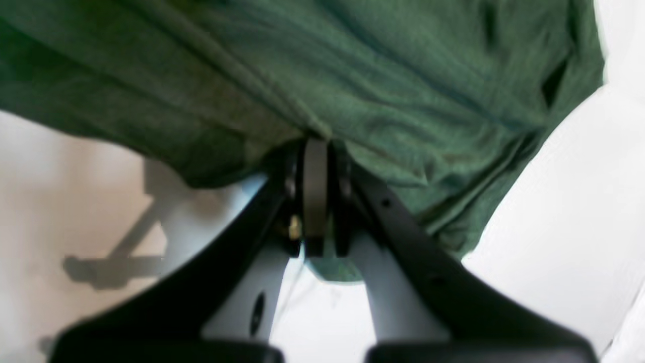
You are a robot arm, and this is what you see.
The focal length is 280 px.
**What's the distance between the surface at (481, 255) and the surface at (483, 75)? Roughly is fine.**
Approx. 6 inches.

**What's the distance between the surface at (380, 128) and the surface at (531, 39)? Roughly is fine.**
Approx. 4 inches.

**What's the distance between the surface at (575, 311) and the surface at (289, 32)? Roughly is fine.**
Approx. 16 inches.

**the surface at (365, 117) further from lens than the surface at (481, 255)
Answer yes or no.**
No.

